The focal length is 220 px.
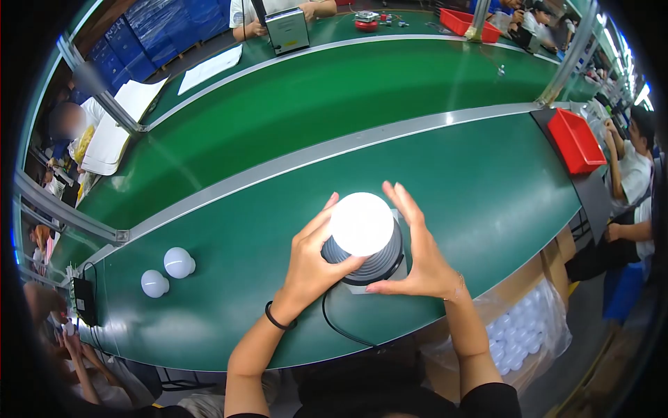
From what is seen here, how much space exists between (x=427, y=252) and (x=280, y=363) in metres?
0.307

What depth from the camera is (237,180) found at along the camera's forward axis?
387 mm

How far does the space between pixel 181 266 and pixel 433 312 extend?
1.514 ft

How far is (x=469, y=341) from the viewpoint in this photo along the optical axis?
234mm

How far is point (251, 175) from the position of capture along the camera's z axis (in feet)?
1.280

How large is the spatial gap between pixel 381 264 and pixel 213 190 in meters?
0.356

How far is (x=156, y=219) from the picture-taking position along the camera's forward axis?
0.375 m

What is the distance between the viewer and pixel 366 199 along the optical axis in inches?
8.28

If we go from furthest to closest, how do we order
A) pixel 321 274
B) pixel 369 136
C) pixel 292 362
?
pixel 369 136 → pixel 292 362 → pixel 321 274

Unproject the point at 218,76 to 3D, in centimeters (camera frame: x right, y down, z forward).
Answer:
(-45.0, -47.9, 57.1)

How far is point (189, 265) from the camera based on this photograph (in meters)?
0.324

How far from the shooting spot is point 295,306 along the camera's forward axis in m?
0.225

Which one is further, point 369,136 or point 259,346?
point 369,136

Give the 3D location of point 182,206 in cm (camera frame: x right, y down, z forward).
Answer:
(-35.5, -0.4, 38.1)

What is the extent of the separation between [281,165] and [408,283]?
0.307 meters

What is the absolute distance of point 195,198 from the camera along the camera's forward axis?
385 mm

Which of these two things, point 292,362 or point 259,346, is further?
point 292,362

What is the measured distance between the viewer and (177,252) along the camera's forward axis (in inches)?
12.29

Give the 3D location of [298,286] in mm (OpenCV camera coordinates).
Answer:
(-49, 86, 224)

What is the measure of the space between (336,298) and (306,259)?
0.514ft

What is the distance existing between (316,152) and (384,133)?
0.485 feet

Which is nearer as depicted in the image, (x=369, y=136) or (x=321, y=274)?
(x=321, y=274)

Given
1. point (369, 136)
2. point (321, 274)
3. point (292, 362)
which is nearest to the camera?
point (321, 274)
